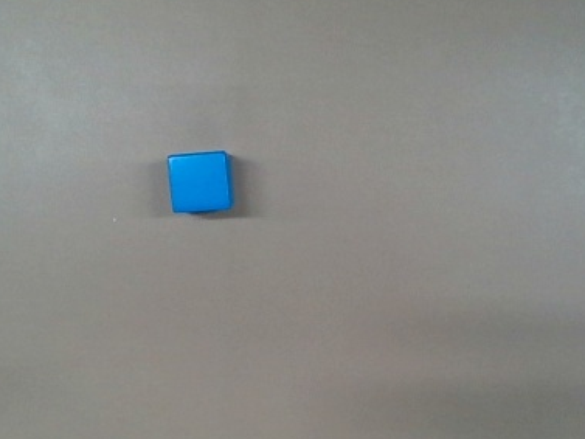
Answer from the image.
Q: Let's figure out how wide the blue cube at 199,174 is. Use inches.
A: Approx. 2.1 inches.
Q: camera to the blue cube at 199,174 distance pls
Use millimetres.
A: Approx. 510 millimetres.
